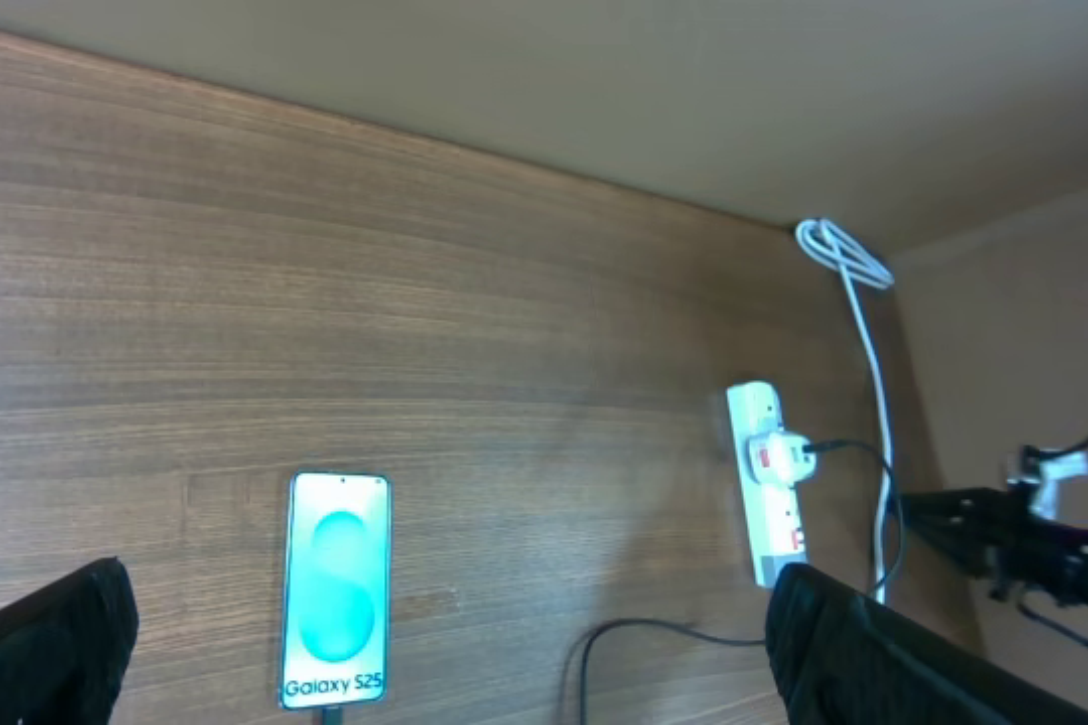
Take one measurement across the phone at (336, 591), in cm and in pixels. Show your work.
True span ≈ 7.0 cm
Edge pixels: (284, 589), (388, 594)
Span in the image = √((388 - 284)² + (594 - 589)²) = 104 px
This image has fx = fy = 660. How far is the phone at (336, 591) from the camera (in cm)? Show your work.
Depth = focal length × true span / span in the image = 660 × 7.0 / 104 = 44.4 cm
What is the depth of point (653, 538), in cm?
58.6
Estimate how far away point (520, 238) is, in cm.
59.7
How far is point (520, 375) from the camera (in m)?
0.558
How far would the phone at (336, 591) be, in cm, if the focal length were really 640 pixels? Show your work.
Depth = focal length × true span / span in the image = 640 × 7.0 / 104 = 43.1 cm
